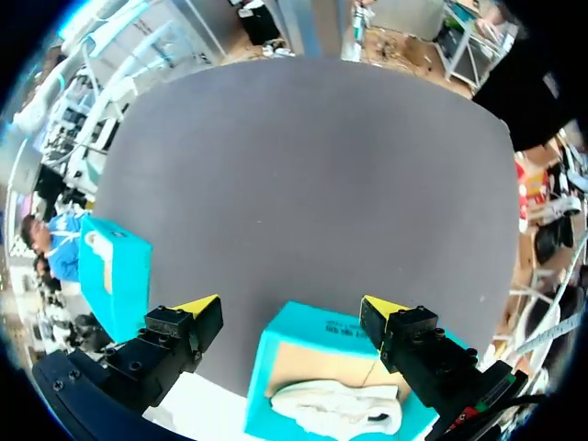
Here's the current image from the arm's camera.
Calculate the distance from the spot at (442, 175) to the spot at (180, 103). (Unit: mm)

Close to 803 mm.

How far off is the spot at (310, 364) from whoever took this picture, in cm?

Roughly 33.0 cm.

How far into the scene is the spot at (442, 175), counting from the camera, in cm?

The spot at (442, 175) sits about 31.8 cm away.

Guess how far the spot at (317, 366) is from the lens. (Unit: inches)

About 12.9 in from the camera.

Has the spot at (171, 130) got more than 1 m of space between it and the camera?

no

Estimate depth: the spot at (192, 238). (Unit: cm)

Its depth is about 41.9 cm.

